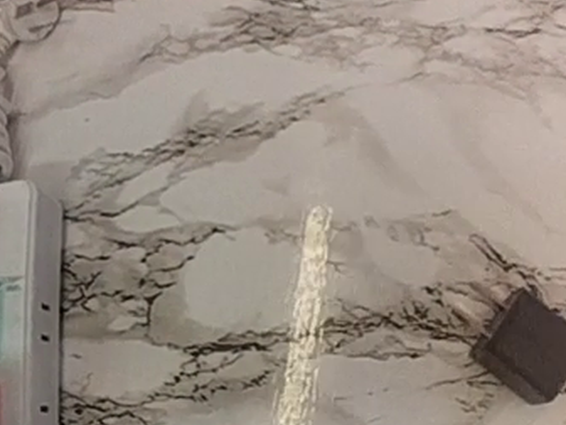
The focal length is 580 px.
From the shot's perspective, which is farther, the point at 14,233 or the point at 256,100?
the point at 256,100

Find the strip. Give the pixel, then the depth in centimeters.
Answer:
[37, 387], 20.4 centimeters

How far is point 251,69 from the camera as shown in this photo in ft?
0.892

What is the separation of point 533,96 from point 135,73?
192 millimetres

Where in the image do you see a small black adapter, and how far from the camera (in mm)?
(531, 344), 191 mm

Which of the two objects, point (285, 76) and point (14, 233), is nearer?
point (14, 233)

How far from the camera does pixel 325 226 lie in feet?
0.791

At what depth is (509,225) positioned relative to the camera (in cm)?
23.5

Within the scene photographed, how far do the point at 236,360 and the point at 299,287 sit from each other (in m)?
0.038

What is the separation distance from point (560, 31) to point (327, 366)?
0.203 m

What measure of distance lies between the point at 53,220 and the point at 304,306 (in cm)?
11.3

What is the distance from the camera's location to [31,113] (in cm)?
27.6

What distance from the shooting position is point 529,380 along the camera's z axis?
7.44 inches

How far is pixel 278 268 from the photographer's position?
23.6cm

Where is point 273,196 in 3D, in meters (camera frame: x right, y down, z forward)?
(-0.004, -0.007, 0.248)

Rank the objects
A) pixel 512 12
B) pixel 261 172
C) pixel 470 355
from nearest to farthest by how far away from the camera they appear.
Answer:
pixel 470 355, pixel 261 172, pixel 512 12

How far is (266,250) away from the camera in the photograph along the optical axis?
0.239 m

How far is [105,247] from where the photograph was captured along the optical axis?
246 mm

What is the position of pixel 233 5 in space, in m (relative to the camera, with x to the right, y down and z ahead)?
(-0.023, -0.106, 0.287)
